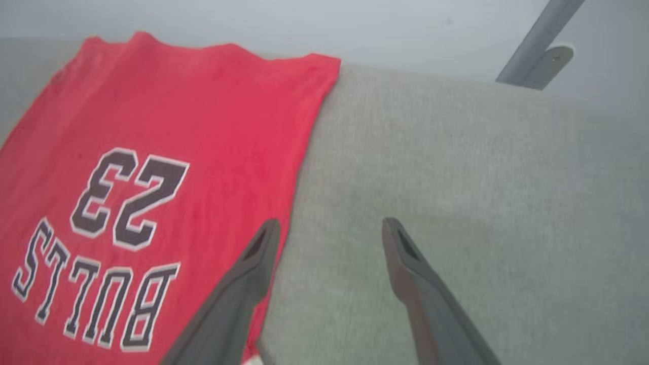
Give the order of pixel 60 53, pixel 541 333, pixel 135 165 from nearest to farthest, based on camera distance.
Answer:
pixel 541 333
pixel 135 165
pixel 60 53

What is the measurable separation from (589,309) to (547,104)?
19.6 cm

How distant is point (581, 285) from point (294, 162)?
26.5 centimetres

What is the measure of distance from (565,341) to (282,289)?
22.4cm

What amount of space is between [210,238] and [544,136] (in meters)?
0.33

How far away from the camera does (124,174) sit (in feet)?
0.79

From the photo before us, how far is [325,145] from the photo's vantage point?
245 millimetres

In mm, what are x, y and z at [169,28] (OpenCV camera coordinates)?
(-265, -263, 421)

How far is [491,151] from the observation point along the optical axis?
237 millimetres

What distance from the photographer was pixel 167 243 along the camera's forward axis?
213mm

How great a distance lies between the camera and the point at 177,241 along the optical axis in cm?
21.3

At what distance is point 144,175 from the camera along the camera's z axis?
9.45 inches

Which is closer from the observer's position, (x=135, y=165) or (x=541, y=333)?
(x=541, y=333)

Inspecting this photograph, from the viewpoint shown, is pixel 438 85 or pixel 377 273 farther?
pixel 438 85

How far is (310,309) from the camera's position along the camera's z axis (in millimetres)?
195

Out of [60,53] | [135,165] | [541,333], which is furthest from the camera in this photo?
[60,53]

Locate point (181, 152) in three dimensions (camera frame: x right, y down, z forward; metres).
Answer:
(-0.141, -0.028, 0.248)

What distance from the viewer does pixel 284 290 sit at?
20.0 cm

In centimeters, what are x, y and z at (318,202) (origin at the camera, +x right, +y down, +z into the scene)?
(-0.4, 1.9, 22.4)

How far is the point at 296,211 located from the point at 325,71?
0.16 metres

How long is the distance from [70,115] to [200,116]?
0.551ft

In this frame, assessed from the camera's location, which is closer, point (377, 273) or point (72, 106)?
point (377, 273)

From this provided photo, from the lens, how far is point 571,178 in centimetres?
22.7
